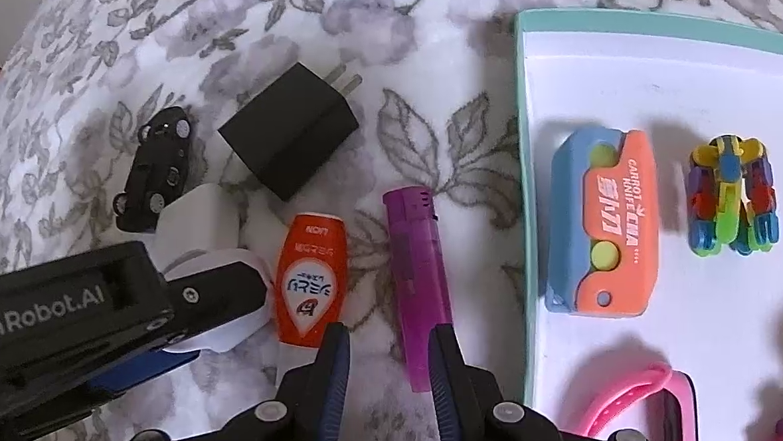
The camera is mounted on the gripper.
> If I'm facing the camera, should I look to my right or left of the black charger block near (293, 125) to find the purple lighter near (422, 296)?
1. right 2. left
2
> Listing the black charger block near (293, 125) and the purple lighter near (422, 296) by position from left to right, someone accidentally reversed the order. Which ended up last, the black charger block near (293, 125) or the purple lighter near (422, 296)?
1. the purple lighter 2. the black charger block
2
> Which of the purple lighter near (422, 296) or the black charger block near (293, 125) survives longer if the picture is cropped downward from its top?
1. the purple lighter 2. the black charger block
1
